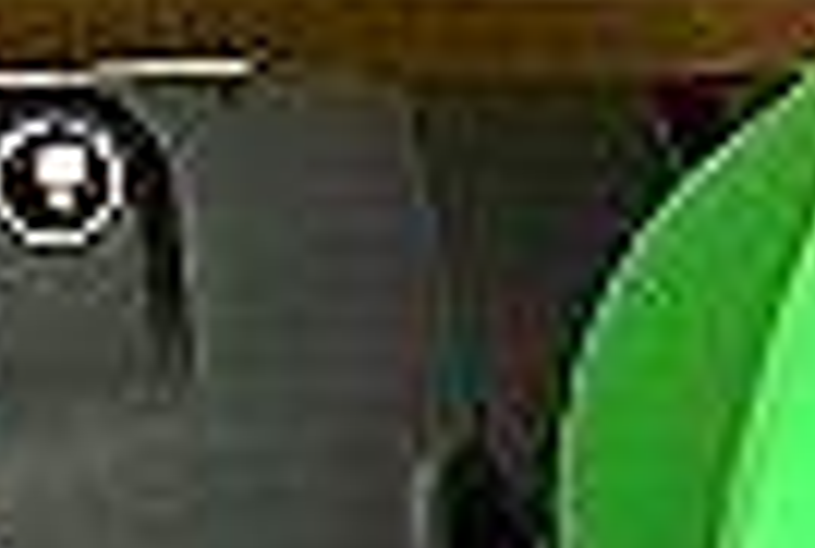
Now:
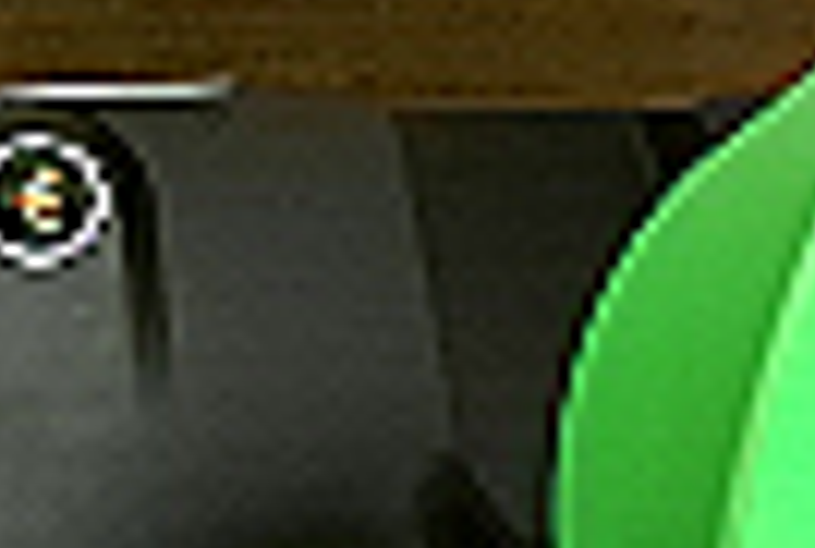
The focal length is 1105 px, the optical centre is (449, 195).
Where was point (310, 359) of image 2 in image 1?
[329, 344]
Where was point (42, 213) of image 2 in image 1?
[59, 188]
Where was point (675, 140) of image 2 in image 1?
[691, 126]
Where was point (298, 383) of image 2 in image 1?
[317, 368]
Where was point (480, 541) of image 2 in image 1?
[499, 527]
